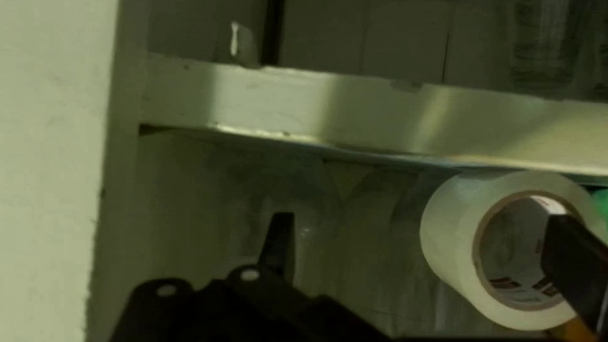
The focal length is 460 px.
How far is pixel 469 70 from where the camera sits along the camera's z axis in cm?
45.4

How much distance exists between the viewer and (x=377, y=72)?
46.6 cm

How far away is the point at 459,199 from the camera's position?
0.588 feet

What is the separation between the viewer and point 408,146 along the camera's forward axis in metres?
0.143

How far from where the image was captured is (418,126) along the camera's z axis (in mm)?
143

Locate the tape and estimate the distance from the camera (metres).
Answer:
(449,239), 0.176 metres

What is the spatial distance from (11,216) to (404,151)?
112mm

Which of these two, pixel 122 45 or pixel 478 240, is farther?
pixel 478 240

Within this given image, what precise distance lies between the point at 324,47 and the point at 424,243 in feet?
1.008

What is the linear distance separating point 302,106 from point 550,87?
1.185 feet

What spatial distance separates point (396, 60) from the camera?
46.3 cm

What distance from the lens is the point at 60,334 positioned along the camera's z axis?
0.129 metres

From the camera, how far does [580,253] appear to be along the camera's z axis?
131 millimetres

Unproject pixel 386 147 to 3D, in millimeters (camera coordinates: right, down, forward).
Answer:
(26, -7, 144)

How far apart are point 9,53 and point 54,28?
0.54 inches

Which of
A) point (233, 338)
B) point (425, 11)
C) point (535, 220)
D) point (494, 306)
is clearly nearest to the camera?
point (233, 338)

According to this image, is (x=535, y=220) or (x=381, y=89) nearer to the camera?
(x=381, y=89)

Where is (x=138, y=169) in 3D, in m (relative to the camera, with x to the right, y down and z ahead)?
(-0.057, 0.000, 0.166)
